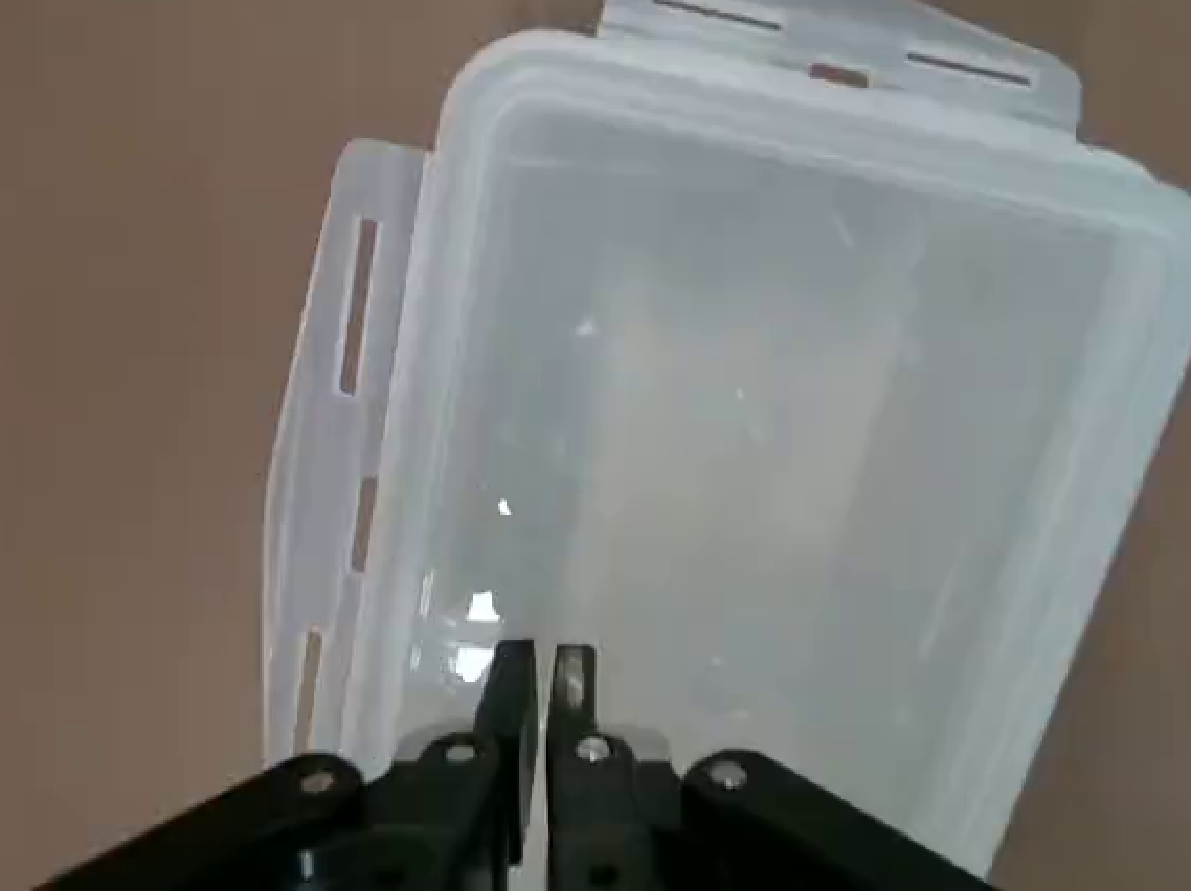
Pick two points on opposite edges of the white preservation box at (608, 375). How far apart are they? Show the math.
Real size ≈ 25.5 cm
Edge pixels: (301, 326), (1147, 462)
Apparent size = √((1147 − 301)² + (462 − 326)²) = 857 px
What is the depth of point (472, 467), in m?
0.273
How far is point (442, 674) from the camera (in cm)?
26.4
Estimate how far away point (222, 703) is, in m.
0.324
